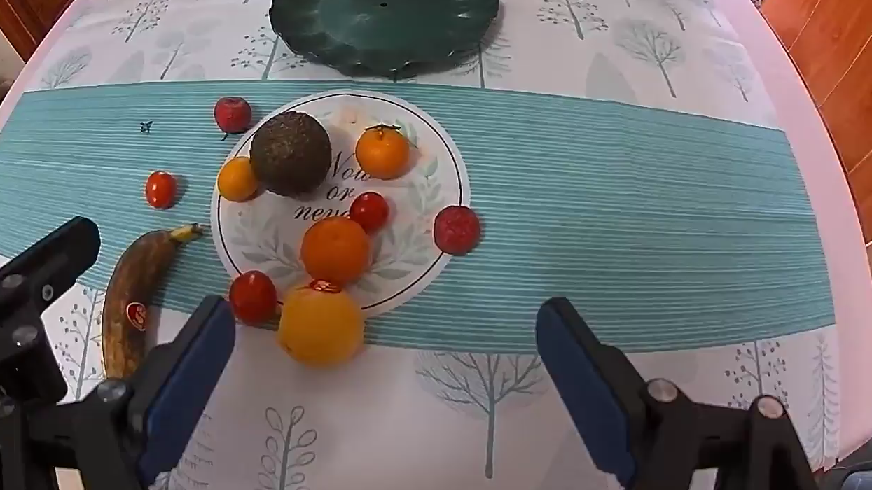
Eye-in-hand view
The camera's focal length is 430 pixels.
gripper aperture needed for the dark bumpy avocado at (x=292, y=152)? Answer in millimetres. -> 59 mm
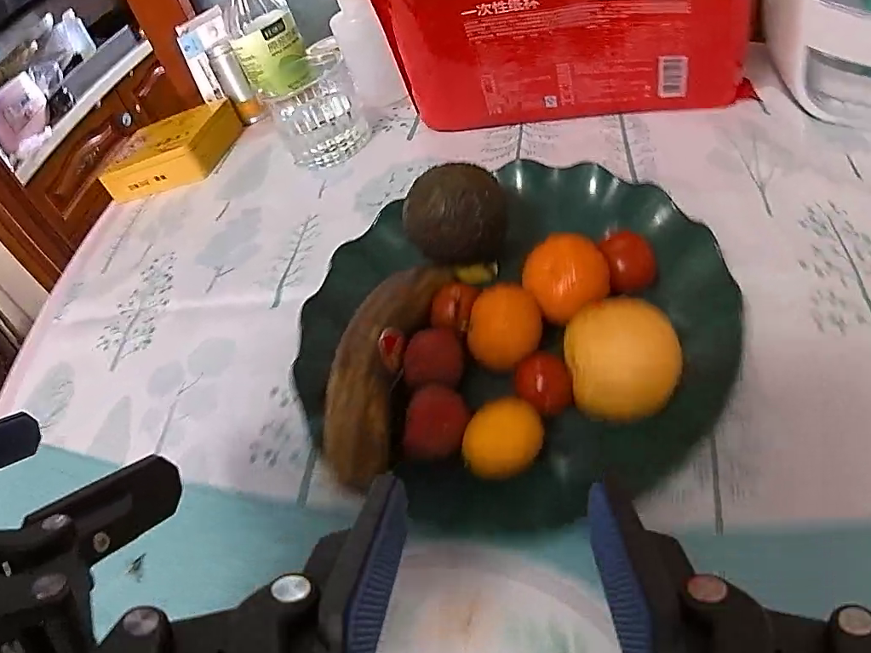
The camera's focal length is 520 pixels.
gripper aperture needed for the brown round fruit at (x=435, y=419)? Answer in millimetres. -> 28 mm
